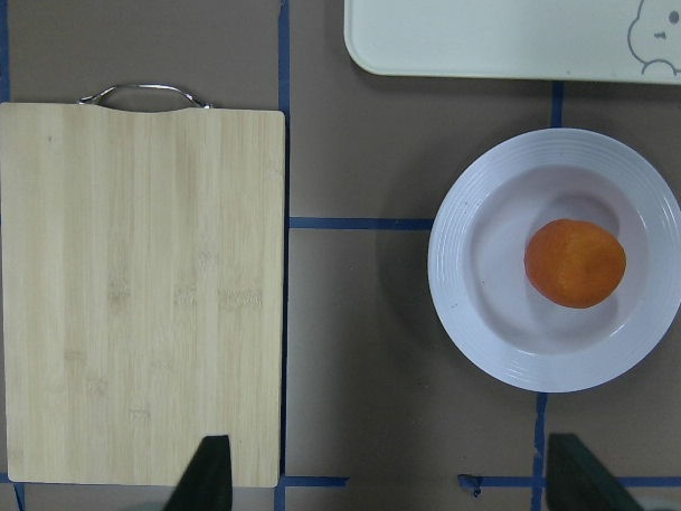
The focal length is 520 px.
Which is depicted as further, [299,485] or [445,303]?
[299,485]

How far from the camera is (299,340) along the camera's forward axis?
0.469 m

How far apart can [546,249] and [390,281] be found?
0.133m

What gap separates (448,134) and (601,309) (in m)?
0.205

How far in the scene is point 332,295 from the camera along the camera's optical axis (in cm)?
46.6

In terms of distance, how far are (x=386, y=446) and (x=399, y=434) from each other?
0.017 metres

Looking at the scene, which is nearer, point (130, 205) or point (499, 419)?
point (130, 205)

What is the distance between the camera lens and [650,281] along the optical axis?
441mm

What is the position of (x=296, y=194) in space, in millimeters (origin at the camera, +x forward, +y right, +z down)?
(459, -39, -54)

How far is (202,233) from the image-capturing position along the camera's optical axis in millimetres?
445

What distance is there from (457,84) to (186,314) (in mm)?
310

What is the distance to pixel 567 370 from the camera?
44.6cm

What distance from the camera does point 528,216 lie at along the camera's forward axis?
45.6 centimetres

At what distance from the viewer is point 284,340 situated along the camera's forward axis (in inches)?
18.50

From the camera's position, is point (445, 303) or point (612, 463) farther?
point (612, 463)

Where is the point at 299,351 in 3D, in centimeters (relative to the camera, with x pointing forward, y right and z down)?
(46.9, -3.8, 8.7)

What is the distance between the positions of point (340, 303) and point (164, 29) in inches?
11.08

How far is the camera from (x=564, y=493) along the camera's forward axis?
5.28 inches

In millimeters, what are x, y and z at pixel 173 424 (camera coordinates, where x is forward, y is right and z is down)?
(457, -147, 149)

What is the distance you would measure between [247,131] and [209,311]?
15.8 cm

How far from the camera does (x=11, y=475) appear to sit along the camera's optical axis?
0.459 m
